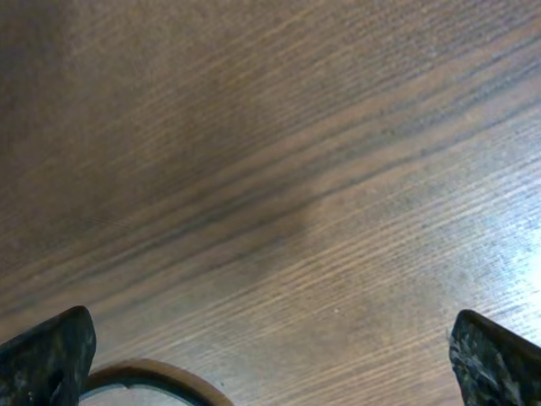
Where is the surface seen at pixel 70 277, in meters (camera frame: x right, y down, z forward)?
(-0.092, 0.034, 0.168)

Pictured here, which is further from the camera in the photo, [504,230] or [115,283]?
[115,283]

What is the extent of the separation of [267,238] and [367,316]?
0.175 ft

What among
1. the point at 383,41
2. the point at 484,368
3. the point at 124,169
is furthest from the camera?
the point at 124,169

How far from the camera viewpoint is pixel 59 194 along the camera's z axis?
0.162 meters

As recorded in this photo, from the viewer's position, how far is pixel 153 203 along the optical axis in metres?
0.157

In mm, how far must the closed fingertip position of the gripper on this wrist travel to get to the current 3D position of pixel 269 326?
67

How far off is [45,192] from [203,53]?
0.093 m

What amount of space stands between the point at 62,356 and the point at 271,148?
3.86 inches

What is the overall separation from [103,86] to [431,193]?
5.51 inches

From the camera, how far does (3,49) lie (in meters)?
0.154

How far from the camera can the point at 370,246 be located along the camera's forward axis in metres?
0.149

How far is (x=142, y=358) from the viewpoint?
0.558ft

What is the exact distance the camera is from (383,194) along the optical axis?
14.5cm

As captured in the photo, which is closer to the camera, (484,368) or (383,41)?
(484,368)

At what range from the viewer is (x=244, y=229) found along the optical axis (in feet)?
0.505

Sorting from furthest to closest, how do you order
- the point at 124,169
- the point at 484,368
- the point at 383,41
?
the point at 124,169
the point at 383,41
the point at 484,368

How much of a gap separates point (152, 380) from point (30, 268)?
77mm

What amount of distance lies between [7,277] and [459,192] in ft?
0.669

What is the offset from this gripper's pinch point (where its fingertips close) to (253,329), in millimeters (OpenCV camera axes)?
(-8, 21, 66)

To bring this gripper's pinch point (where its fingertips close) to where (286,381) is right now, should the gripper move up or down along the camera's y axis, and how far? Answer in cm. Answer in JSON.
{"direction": "down", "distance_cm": 4.5}

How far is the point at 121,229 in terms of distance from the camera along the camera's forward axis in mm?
161

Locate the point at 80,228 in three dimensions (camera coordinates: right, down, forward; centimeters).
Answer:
(-8.5, 1.1, 16.3)

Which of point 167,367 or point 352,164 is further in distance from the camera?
point 167,367

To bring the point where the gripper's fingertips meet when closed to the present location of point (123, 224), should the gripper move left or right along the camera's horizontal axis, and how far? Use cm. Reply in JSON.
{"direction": "left", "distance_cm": 6.5}

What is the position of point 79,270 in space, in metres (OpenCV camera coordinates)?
(-0.087, 0.031, 0.166)

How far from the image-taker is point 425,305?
15.0 cm
